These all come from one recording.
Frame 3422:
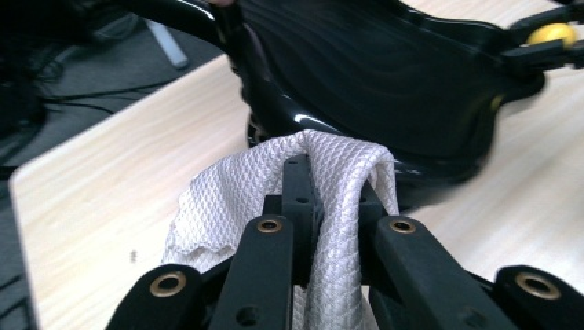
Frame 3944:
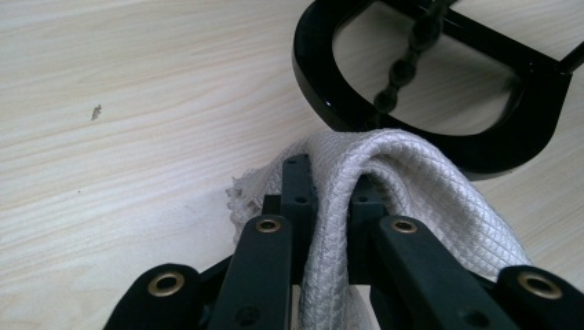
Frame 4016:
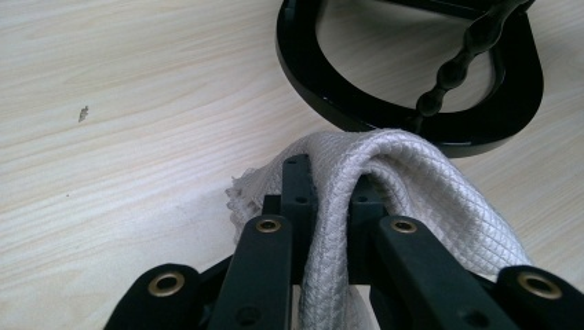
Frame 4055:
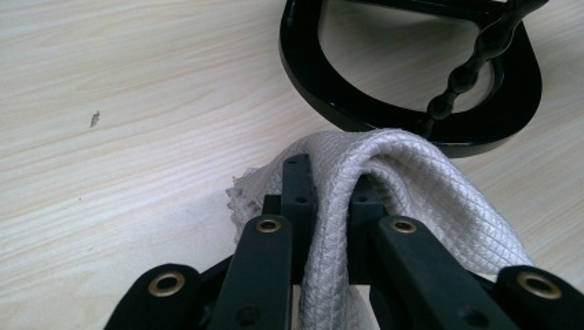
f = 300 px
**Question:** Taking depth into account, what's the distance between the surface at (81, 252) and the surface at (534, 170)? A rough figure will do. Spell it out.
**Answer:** Thirty-six centimetres.

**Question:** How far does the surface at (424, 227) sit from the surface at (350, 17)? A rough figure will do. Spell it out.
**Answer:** Thirty-two centimetres.

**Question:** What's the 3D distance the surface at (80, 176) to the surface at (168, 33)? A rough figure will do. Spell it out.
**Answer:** Seventeen centimetres.

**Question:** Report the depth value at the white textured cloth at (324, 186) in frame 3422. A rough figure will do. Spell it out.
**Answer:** Nine centimetres.

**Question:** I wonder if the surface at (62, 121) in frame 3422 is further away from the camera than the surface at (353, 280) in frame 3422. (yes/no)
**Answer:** Yes.

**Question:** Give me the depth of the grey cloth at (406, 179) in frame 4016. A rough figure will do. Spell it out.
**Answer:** Eleven centimetres.

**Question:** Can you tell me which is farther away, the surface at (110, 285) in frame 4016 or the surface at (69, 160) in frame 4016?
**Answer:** The surface at (69, 160) in frame 4016.

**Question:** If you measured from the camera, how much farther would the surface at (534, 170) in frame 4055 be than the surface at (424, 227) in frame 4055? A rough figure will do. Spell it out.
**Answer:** Eighteen centimetres.

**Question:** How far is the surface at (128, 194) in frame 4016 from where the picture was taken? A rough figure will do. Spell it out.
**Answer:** Twenty-one centimetres.

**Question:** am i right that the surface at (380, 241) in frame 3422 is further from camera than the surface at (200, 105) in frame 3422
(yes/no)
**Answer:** No.

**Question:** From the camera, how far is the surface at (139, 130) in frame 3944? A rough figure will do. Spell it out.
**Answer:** Twenty-four centimetres.

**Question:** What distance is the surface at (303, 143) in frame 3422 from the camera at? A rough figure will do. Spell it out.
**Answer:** Thirteen centimetres.

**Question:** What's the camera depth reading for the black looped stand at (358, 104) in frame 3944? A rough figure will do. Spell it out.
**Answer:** Twenty-six centimetres.

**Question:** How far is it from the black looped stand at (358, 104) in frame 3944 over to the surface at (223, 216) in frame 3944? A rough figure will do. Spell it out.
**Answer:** Fifteen centimetres.

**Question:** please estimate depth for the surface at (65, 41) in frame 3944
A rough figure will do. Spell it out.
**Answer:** Twenty-eight centimetres.

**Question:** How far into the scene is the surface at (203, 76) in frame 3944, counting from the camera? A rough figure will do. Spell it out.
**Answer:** Twenty-seven centimetres.

